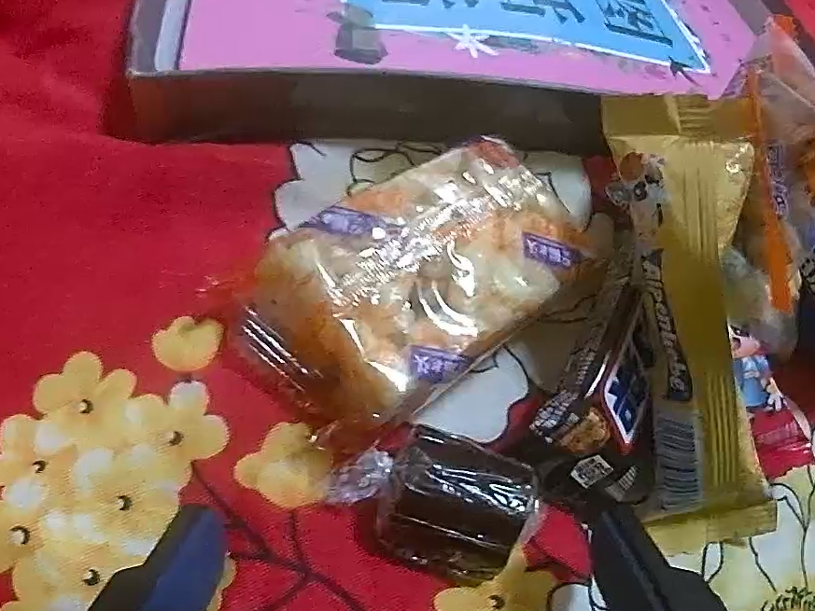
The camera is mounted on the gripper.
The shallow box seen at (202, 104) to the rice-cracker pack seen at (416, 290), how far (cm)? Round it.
roughly 8 cm
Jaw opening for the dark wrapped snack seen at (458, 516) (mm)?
roughly 32 mm
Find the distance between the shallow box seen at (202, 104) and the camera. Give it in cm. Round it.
roughly 14 cm
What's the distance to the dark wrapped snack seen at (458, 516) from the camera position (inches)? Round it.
roughly 5 in
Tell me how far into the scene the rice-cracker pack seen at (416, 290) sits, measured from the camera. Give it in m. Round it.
roughly 0.12 m
